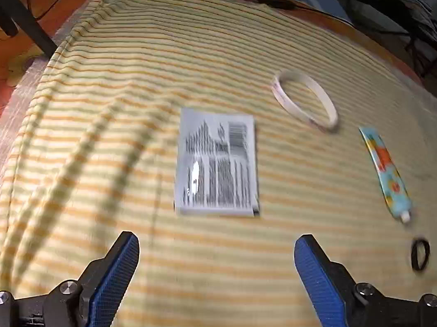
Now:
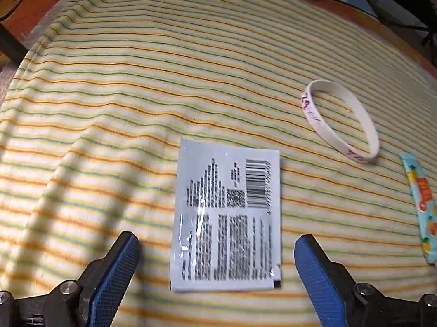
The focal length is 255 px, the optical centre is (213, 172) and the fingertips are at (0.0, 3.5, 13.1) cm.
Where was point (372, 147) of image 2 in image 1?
[331, 119]
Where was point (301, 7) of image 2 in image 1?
[276, 16]
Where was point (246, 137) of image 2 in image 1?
[229, 109]
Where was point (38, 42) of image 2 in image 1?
[65, 40]
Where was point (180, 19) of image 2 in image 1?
[179, 27]
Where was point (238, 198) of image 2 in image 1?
[224, 148]
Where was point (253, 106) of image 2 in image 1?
[234, 89]
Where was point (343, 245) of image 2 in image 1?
[309, 189]
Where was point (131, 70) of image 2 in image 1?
[143, 62]
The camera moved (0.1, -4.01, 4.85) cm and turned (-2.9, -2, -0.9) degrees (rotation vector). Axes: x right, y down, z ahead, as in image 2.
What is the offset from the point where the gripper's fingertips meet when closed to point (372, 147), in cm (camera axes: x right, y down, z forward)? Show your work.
Match in image 1: (331, 119)
Lens distortion: significant, but it mostly cancels in the depth
Without the rotation = (331, 119) rotated by (2.9, 2, 0.9) degrees = (344, 106)
Disparity in y = 106 − 147 = -41 px
Pixels from centre = 106 − 172 = -66 px
Depth = (focal length × move down − pixels from centre × move ahead) / disparity = (255 × (-4.01) − (-66) × 4.85) / (-41) = (-1022.55 − (-320.1)) / (-41) = -702.45 / (-41) = 17.1 cm
Right of the camera ≈ 12.4 cm
Down from the camera ≈ -2.0 cm
Offset = (right, down, depth) − fingertips = (12.4, -2.0, 17.1) − (0.0, 3.5, 13.1) = (12.4, -5.5, 4.0) cm
Between the fingers? no
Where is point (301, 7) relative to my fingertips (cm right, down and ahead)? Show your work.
Match in image 1: (276, 16)
Lens distortion: too large to triangulate
Depth ≈ 22.7 cm
Right of the camera ≈ 9.7 cm
Down from the camera ≈ -18.3 cm
Offset = (right, down, depth) − fingertips = (9.7, -18.3, 22.7) − (0.0, 3.5, 13.1) = (9.7, -21.8, 9.6) cm
Between the fingers? no
